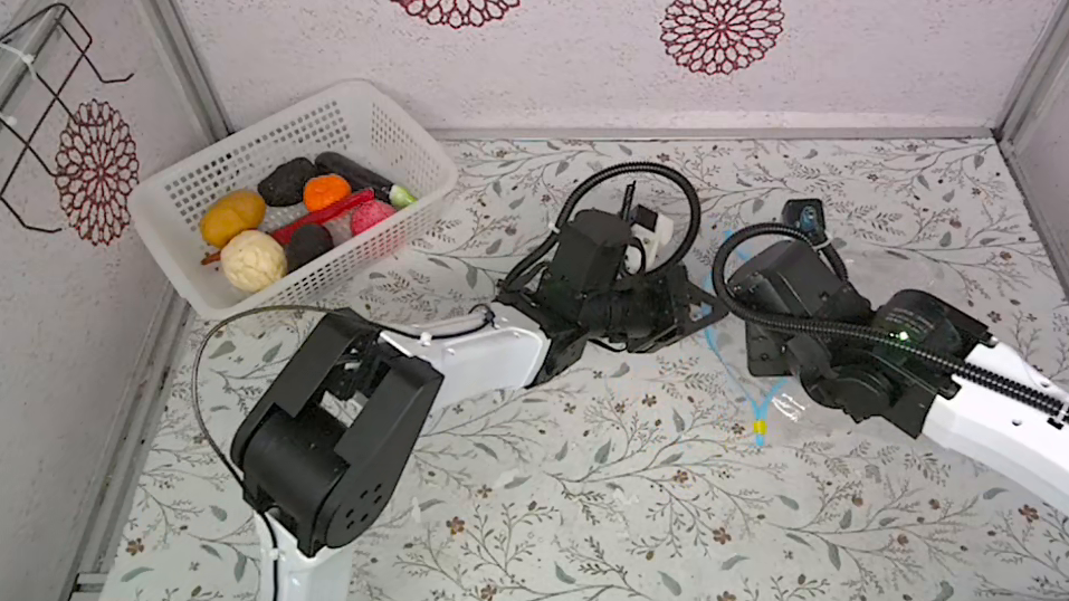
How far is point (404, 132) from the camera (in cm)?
111.7
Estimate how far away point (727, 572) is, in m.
0.845
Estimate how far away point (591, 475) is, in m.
0.909
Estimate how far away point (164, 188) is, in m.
1.056
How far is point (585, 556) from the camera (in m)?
0.850
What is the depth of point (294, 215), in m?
1.131
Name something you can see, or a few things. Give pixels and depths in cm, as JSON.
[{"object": "white perforated plastic basket", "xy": [168, 201], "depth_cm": 106.0}, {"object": "orange toy fruit", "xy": [327, 191], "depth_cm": 110.5}, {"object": "pink red toy ball", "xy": [369, 216], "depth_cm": 105.4}, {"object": "dark eggplant toy green tip", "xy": [362, 178], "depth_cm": 114.3}, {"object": "yellow toy potato", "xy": [235, 210], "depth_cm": 107.4}, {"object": "dark oval toy avocado", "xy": [308, 241], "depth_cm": 104.2}]
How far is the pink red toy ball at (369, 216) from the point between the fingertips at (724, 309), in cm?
46.4
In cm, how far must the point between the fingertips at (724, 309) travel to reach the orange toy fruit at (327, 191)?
55.1
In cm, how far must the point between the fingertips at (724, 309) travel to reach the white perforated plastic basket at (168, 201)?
71.1
